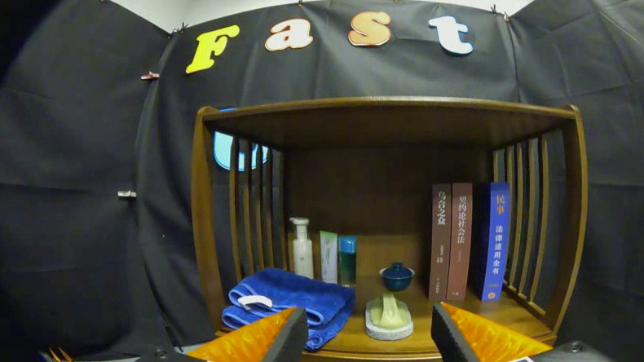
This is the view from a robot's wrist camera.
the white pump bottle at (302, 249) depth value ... 55.7 centimeters.
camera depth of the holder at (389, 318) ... 33.3 centimeters.
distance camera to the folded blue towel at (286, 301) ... 37.5 centimeters.
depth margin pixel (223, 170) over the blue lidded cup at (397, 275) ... 56.4 centimeters.
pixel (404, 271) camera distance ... 51.2 centimeters.
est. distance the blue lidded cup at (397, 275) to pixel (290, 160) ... 42.4 centimeters.
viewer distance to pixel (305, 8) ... 122.1 centimeters.
